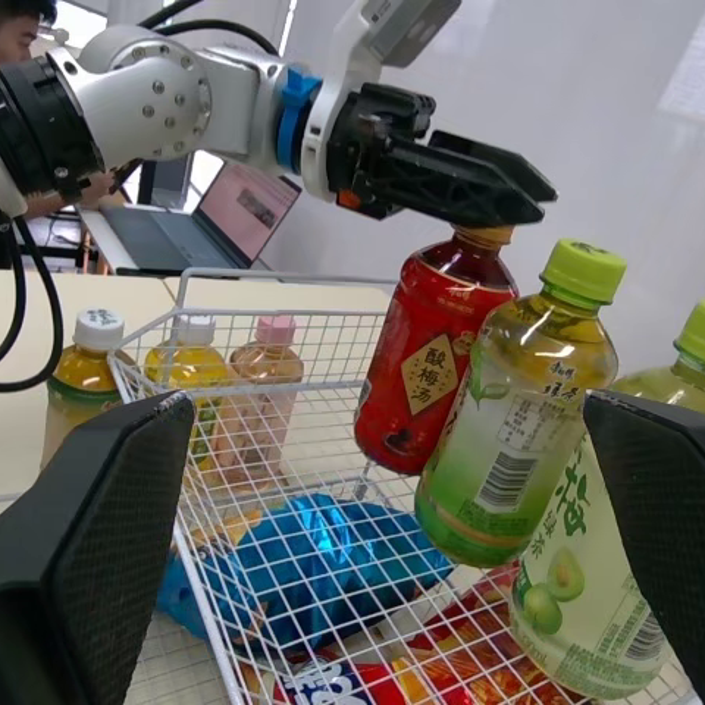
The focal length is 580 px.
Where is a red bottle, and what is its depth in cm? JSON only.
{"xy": [454, 279], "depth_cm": 26.9}
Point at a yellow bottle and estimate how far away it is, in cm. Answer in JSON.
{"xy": [82, 388], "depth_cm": 34.3}
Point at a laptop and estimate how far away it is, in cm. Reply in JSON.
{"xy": [246, 204], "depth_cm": 113.1}
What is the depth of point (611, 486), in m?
0.095
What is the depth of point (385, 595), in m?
0.301
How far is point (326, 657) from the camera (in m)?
0.286
